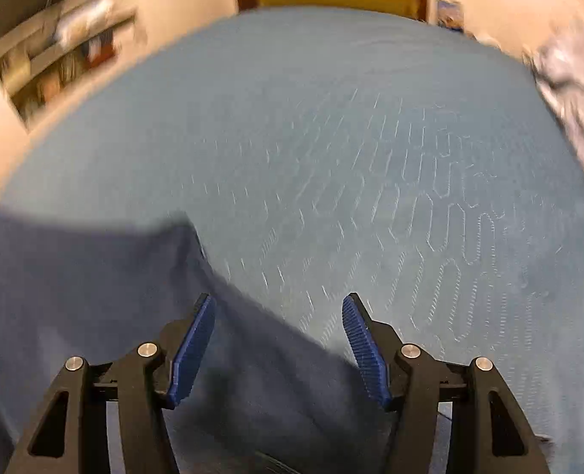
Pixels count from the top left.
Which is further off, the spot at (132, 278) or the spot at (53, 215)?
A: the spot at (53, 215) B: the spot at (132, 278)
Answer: A
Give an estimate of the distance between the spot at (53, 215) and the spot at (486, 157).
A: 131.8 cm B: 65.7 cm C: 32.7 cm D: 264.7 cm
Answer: B
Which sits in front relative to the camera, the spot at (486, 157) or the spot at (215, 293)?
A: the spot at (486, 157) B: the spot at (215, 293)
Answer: B
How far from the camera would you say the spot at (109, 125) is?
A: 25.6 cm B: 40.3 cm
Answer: B
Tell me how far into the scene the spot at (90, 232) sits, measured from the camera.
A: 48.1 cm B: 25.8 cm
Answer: B
